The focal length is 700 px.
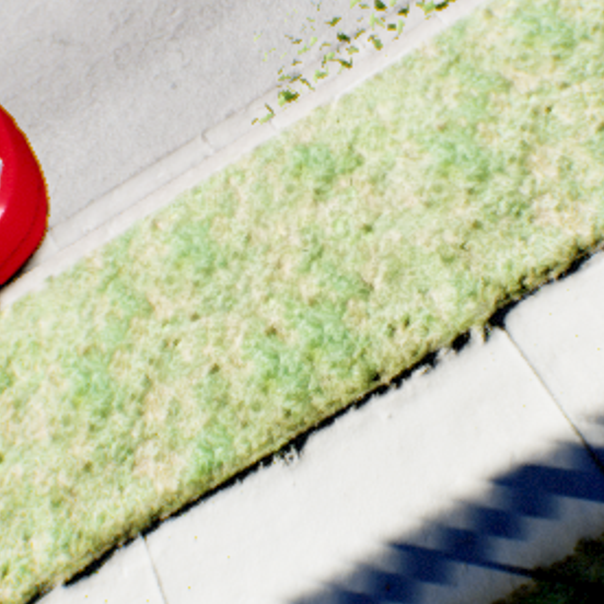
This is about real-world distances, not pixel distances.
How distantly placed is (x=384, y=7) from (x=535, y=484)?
11.5 ft

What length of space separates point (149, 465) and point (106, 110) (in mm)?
2992

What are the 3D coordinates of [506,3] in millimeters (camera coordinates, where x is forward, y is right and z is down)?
(4572, 1379, -2015)

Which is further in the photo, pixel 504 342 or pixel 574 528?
pixel 504 342

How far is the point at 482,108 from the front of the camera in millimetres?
4298

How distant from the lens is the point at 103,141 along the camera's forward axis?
215 inches

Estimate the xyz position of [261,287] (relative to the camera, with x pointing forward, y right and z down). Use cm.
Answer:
(430, -24, -10)

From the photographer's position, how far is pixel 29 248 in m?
4.69

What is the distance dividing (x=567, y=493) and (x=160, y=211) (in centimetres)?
309

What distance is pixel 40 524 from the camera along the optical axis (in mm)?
4147

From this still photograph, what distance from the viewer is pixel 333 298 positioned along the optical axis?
411 cm

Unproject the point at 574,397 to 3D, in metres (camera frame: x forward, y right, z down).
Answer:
(3.46, 1.35, 0.46)

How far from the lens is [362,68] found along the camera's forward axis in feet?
15.6

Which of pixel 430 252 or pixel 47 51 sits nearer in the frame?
pixel 430 252

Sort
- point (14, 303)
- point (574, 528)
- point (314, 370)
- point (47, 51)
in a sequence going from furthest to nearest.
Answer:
point (47, 51)
point (14, 303)
point (314, 370)
point (574, 528)

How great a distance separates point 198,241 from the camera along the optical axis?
4.60 metres

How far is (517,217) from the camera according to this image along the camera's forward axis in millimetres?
3928

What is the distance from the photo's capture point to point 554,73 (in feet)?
13.9

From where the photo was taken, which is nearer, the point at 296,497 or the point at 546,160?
the point at 296,497

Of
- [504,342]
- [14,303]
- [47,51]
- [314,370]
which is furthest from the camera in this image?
[47,51]

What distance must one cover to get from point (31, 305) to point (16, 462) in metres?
1.08

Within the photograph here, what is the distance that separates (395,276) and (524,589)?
1.73 m

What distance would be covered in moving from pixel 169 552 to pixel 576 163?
3.12m
